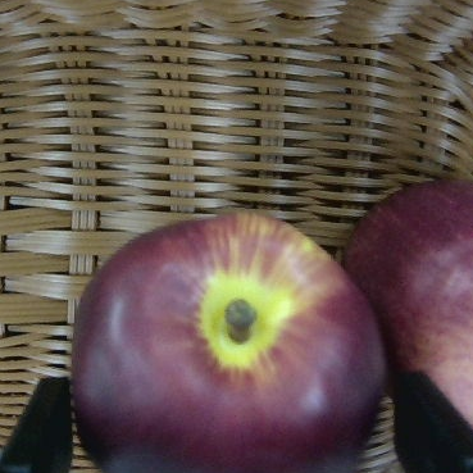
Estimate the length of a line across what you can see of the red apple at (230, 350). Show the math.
Real span: about 7.4 cm
Edges: (73, 350), (381, 350)
Apparent span = 381 - 73 = 308 px
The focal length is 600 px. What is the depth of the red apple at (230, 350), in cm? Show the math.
Depth = focal length * real span / apparent span = 600 * 7.4 / 308 = 14.4 cm
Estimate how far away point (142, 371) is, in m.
0.13
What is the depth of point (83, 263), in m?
0.21
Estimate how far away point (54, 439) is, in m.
0.13
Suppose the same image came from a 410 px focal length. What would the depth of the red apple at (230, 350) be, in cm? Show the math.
Depth = focal length * real span / apparent span = 410 * 7.4 / 308 = 9.9 cm
